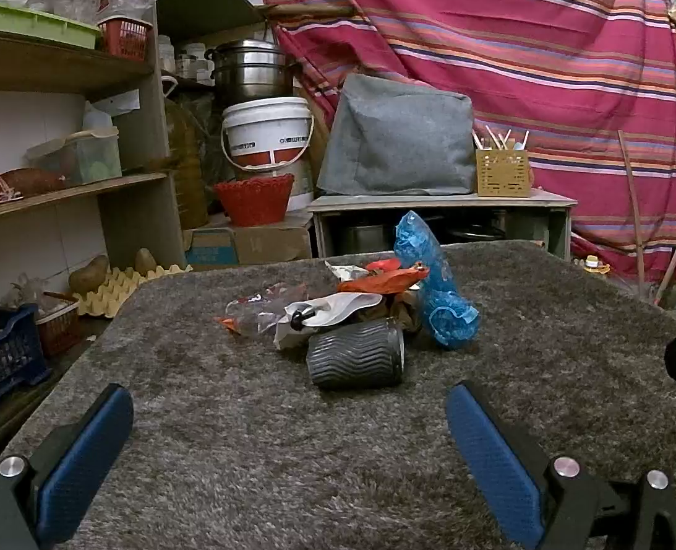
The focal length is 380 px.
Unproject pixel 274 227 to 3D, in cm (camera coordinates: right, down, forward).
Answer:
(-15.8, -12.0, 95.0)

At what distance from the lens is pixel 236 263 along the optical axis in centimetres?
97.4

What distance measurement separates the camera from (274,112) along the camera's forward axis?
1.115 m

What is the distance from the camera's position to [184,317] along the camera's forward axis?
0.483m

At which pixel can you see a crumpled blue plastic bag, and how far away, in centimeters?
(433, 292), 34.8 centimeters

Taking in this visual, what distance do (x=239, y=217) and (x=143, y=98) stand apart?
0.429 metres

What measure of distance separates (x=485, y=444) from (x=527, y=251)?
628mm

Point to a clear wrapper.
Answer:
(260, 314)

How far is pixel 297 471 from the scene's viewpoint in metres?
0.230

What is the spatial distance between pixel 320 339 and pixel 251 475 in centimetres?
12.6

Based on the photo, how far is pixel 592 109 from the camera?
3.855 feet

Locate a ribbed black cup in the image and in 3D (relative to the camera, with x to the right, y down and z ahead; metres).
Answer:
(355, 360), at (0.015, 0.066, 0.295)

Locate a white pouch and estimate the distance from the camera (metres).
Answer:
[323,314], 0.333 metres

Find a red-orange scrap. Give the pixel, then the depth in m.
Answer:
(387, 280), 0.342 m

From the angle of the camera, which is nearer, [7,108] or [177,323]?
[177,323]

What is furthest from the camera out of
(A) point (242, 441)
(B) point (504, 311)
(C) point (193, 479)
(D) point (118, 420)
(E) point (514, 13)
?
(E) point (514, 13)

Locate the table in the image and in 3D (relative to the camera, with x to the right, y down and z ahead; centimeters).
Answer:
[287,504], at (-2.7, 14.0, 20.3)

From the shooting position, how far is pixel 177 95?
3.782ft

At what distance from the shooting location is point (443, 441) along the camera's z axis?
0.803 feet

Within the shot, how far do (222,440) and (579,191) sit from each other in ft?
5.059

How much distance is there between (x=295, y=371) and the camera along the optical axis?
354mm

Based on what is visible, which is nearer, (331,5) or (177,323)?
(177,323)

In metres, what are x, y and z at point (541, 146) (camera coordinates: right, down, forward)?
(0.786, -0.480, 1.248)
